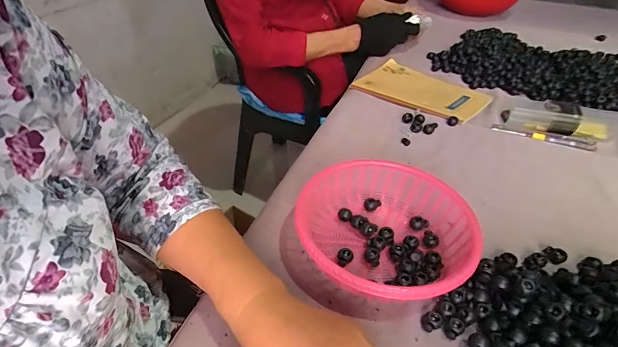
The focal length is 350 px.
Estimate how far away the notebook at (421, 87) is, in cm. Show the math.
Opposite edges: (368, 72), (479, 112)
True size ≈ 20.9 cm
Size in the image = √((479 - 368)² + (112 - 72)²) = 118 px
Distance = focal length × true size / size in the image = 350 × 20.9 / 118 = 62.0 cm
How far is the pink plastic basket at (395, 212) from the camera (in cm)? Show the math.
Opposite edges: (294, 231), (482, 231)
True size ≈ 19.0 cm
Size in the image = 482 - 294 = 188 px
Distance = focal length × true size / size in the image = 350 × 19.0 / 188 = 35.4 cm
